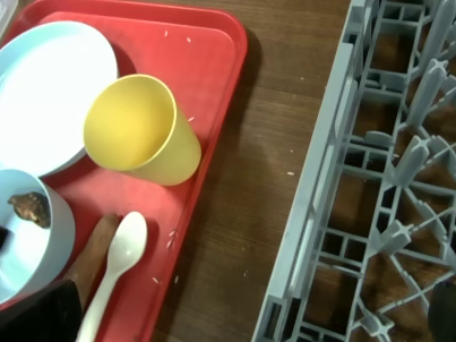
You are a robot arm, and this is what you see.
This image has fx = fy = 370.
how far from the pale blue bowl seen at (7, 274) are the gripper tips right now
Use centimeters. Answer in JSON.
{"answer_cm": 34.5}

